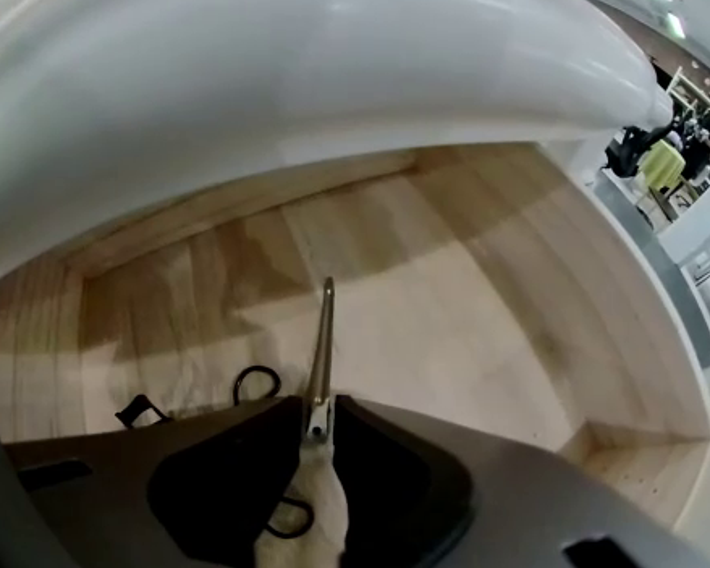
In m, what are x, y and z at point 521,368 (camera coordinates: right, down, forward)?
(0.103, 0.051, 0.133)

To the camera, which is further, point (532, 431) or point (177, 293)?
point (177, 293)

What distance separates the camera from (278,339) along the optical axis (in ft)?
0.436

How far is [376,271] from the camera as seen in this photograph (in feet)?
0.516

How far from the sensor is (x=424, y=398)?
12.3 cm

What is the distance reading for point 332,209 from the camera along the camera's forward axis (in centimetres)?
17.7

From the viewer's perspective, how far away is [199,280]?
0.144 metres

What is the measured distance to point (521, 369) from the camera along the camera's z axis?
0.133 meters

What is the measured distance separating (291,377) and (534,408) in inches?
5.65

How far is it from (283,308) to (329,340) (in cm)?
3.4

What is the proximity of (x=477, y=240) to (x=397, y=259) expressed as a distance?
61 millimetres

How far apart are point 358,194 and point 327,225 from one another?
3.9 cm

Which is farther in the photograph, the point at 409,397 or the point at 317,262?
the point at 317,262

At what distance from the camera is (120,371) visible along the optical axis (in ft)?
0.360

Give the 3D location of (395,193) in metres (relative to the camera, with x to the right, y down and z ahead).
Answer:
(0.033, -0.072, 0.187)

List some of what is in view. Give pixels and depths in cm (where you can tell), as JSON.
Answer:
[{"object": "thin metal stick", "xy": [325, 322], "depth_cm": 13.9}, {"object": "small black clip", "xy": [138, 408]}]

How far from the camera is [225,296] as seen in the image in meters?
0.141
